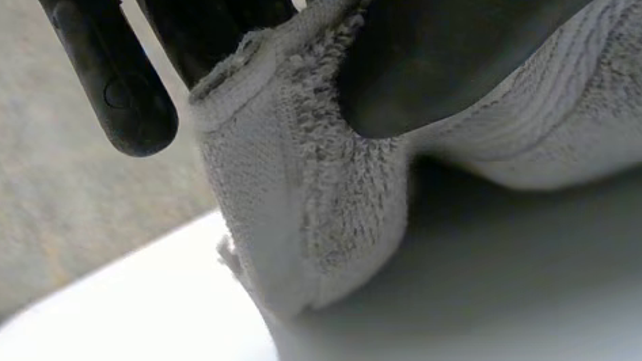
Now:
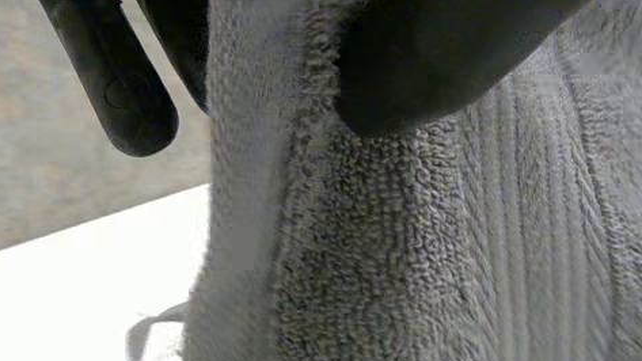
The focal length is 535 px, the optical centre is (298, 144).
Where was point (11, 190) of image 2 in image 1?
[175, 171]
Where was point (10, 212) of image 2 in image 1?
[177, 192]
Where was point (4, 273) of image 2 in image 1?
[186, 249]
